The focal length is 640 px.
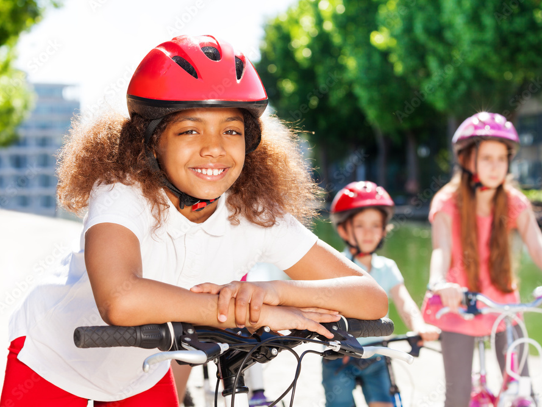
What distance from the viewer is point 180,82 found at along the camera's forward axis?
2.16m

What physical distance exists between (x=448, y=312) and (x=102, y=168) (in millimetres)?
2328

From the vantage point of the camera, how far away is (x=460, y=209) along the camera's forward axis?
3.98 m

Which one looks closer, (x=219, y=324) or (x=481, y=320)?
(x=219, y=324)

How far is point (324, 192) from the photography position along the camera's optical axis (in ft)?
9.10

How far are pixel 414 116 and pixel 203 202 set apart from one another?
30.6 metres

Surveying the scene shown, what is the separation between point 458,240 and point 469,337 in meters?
0.59

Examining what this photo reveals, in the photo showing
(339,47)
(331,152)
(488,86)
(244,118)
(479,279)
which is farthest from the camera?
(331,152)

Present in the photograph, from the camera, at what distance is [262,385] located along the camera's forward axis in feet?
10.8

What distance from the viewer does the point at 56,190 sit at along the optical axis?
101 inches

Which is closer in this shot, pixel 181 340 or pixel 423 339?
pixel 181 340

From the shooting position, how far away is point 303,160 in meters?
2.78

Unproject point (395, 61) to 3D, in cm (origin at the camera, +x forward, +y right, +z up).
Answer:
(2816, 546, 620)

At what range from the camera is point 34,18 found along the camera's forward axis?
1843cm

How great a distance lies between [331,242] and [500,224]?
1322 centimetres

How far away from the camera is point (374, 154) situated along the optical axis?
48119 millimetres

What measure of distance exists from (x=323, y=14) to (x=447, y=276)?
3329cm

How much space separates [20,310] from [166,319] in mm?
839

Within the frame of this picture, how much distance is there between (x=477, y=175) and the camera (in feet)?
13.1

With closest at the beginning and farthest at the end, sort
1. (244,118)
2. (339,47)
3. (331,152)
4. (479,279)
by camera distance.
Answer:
(244,118)
(479,279)
(339,47)
(331,152)

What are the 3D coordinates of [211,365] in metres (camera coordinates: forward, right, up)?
(4.87, -0.45, -1.22)

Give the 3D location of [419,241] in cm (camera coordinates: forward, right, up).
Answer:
(1859, 429, -111)

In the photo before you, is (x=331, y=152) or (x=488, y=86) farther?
(x=331, y=152)
